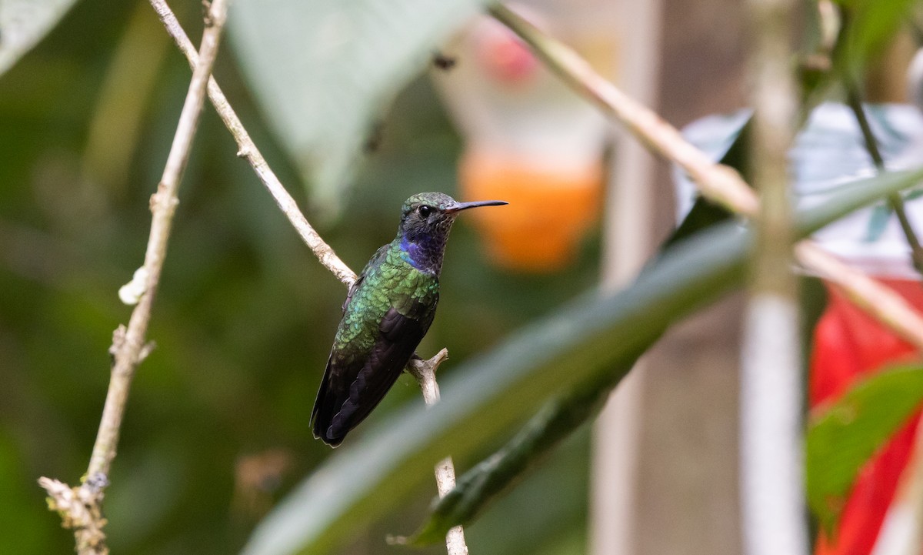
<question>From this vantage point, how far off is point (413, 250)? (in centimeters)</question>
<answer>44.4 cm.</answer>
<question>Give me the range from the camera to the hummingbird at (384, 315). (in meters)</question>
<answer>0.423 m.</answer>
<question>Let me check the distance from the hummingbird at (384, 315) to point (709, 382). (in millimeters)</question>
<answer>133 mm.</answer>
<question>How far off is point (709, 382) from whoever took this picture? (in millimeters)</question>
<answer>498 mm.</answer>
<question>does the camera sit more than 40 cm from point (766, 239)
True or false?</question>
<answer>False.</answer>
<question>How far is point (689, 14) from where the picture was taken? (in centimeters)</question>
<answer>51.5 cm.</answer>
